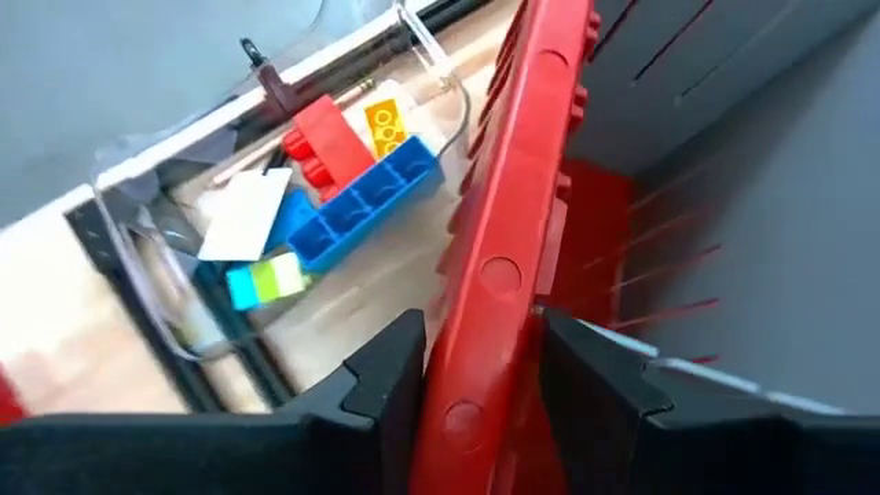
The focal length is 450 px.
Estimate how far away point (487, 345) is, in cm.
9.4
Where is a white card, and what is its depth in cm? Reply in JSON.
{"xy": [249, 201], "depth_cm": 38.8}
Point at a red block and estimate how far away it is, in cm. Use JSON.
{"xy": [322, 143], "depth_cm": 38.2}
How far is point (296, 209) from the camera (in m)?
0.392
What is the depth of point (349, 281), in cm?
40.8
